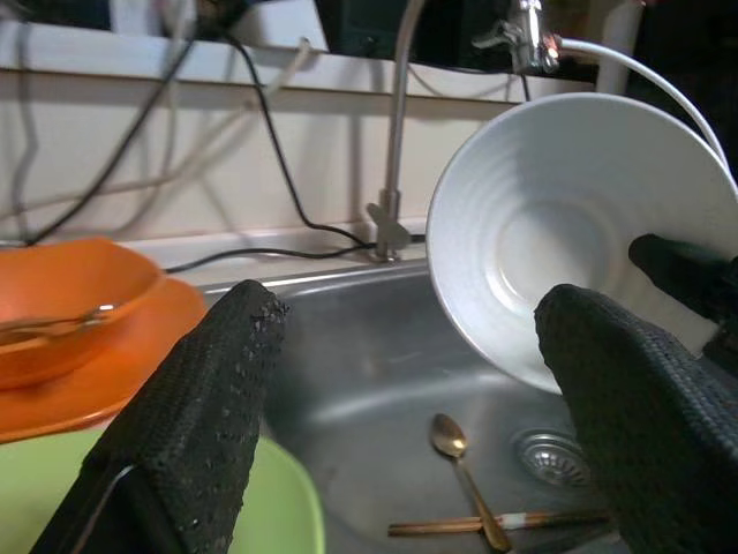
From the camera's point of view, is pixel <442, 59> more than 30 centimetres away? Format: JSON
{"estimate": true}
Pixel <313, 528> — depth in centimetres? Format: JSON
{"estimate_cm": 20.0}
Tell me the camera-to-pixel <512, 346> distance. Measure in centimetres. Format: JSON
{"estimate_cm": 26.2}
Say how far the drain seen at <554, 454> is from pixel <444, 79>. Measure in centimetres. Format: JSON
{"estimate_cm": 47.5}
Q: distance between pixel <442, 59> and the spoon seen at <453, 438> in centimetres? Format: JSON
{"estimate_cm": 47.9}
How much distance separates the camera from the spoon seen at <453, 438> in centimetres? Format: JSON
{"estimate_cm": 53.8}
